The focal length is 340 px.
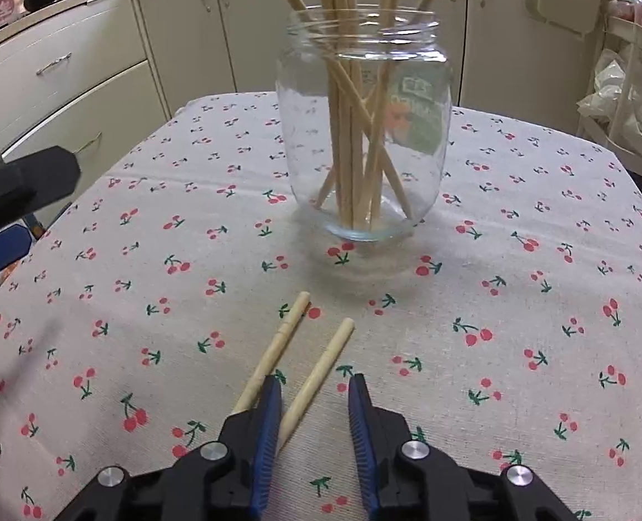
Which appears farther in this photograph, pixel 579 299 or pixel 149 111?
pixel 149 111

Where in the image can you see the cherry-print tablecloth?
(537, 320)

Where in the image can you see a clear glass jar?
(361,138)

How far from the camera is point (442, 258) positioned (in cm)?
17.1

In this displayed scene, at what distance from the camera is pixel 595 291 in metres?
0.146

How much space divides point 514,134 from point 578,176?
0.074 meters

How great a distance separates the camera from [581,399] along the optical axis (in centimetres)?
10.8

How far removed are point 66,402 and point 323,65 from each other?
0.191 m

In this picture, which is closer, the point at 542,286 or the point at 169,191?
the point at 542,286

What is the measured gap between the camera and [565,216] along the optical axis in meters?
0.192

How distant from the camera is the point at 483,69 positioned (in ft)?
2.415

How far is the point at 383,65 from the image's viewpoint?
116 millimetres

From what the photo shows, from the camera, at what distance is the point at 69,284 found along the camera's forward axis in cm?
17.8

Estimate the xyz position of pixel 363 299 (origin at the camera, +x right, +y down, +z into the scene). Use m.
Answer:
(0.020, 0.018, 0.157)

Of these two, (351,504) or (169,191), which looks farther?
(169,191)

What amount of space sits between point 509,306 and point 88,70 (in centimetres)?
133.1

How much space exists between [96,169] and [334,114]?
124.0 cm

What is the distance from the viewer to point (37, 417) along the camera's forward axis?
0.374ft

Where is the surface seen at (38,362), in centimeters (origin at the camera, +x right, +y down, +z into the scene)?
(-16.0, 5.1, 13.7)
